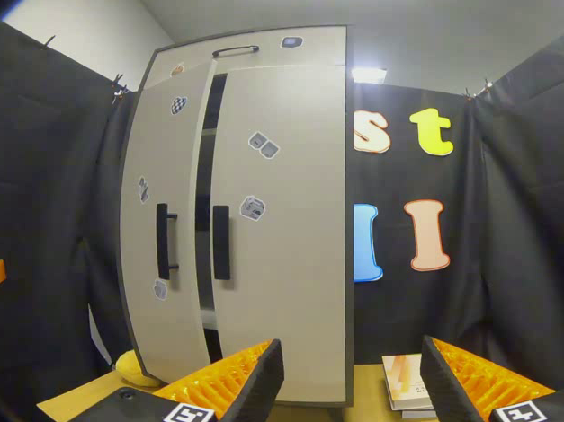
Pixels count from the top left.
Which is further off, the narrow dark slit at (205, 189) or the surface at (499, 78)? the surface at (499, 78)
Looking at this photo, would you say the surface at (362, 113) is nearer to the camera than the surface at (549, 364)? Answer yes or no. no
Distance between the narrow dark slit at (205, 189) and the surface at (529, 398) please
Use mm. 535 mm
If you measured straight from the surface at (365, 194) to the surface at (362, 113) with a ruler, what would you get? Use mm. 395 mm
Report the depth value at the surface at (499, 126). Use mm. 874 mm
Is the surface at (371, 17) nearer to the camera than the surface at (529, 398), or the other way round? the surface at (529, 398)
Is the surface at (365, 194) less than 3000 mm out from the lens? Answer yes or no. yes
